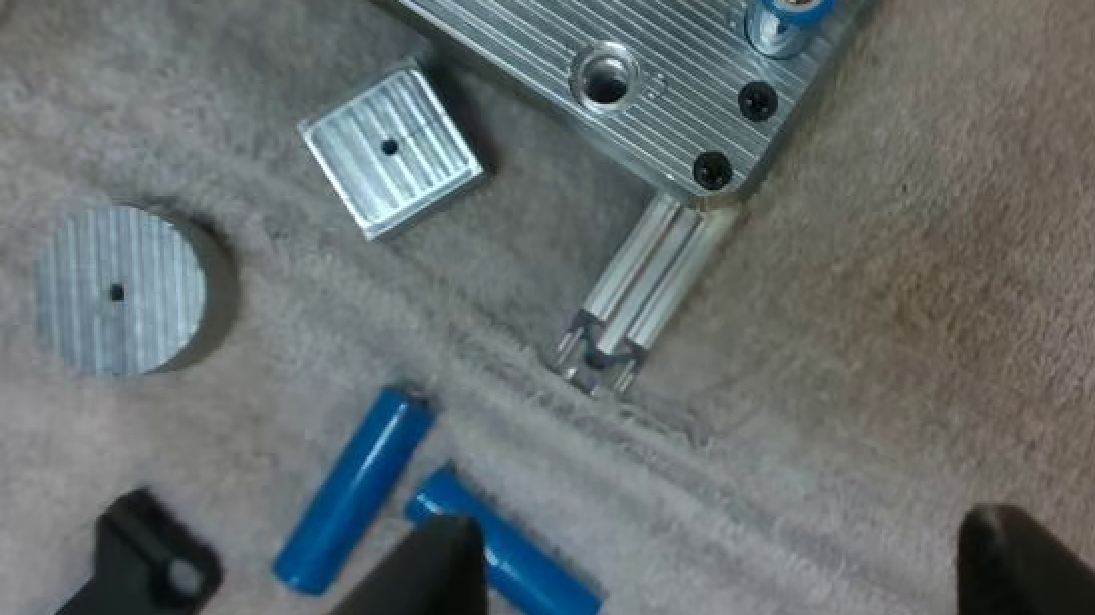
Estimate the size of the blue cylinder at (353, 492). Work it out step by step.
Actual size ≈ 6.7 cm
Opposite edges: (293, 588), (416, 393)
Size in pixels = √((416 − 293)² + (588 − 393)²) = 231 px
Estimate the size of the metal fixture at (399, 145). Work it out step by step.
Actual size ≈ 3.9 cm
Opposite edges: (335, 187), (448, 115)
Size in pixels = √((448 − 335)² + (187 − 115)²) = 134 px
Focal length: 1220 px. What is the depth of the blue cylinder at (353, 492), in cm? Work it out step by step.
Distance = focal length × actual size / size in pixels = 1220 × 6.7 / 231 = 35.4 cm
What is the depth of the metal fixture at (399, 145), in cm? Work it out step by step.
Distance = focal length × actual size / size in pixels = 1220 × 3.9 / 134 = 35.5 cm
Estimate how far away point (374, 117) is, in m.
0.35
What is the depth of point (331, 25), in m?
0.38
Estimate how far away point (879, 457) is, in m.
0.38
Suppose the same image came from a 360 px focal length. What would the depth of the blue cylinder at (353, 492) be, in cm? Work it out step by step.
Distance = focal length × actual size / size in pixels = 360 × 6.7 / 231 = 10.4 cm
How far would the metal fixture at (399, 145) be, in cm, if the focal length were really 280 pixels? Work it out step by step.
Distance = focal length × actual size / size in pixels = 280 × 3.9 / 134 = 8.1 cm
